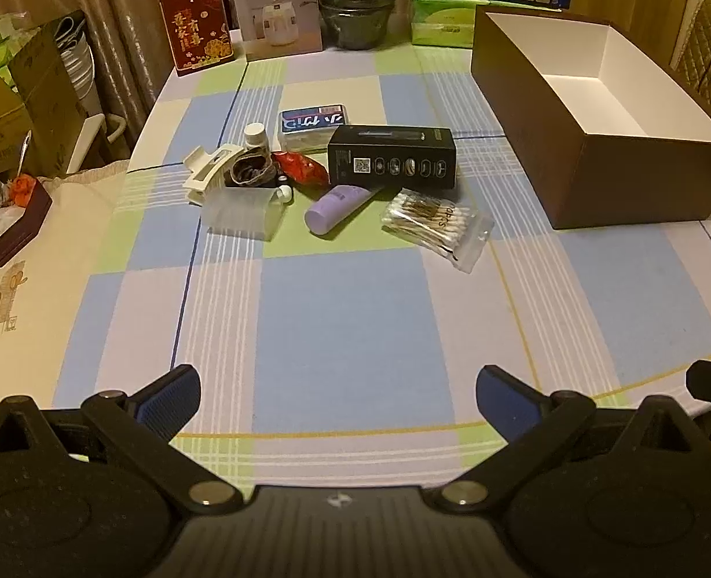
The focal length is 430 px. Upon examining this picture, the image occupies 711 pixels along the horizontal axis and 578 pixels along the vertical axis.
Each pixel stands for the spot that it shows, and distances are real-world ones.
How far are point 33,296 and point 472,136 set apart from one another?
882 mm

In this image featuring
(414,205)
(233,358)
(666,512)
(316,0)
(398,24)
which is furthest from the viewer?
(398,24)

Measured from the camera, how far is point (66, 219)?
0.856 m

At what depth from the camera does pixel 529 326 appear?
344 mm

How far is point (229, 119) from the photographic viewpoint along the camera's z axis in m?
0.551

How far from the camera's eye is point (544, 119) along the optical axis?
38.7cm

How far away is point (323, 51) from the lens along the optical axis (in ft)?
2.177

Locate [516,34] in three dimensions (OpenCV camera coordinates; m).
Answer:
(0.249, -0.381, 0.540)

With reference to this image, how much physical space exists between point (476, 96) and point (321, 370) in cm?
45.7

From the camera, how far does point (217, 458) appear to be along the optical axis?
288 mm

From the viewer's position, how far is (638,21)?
76.9cm

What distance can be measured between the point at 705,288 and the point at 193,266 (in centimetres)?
53.5

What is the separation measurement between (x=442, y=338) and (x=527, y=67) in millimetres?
306

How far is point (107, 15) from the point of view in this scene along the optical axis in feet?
3.952

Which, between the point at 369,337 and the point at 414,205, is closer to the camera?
the point at 369,337

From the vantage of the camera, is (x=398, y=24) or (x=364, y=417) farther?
(x=398, y=24)

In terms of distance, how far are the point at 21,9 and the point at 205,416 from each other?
1.976 meters

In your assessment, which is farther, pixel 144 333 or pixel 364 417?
pixel 144 333

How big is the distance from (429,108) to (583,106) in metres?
0.246

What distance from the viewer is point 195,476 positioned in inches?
2.56

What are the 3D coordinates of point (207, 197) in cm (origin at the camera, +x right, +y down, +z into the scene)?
(-15.4, -9.4, 42.4)

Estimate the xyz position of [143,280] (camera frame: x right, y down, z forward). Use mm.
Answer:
(-209, -6, 390)

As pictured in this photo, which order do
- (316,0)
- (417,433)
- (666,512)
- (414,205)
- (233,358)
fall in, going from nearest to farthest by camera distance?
1. (666,512)
2. (417,433)
3. (233,358)
4. (414,205)
5. (316,0)
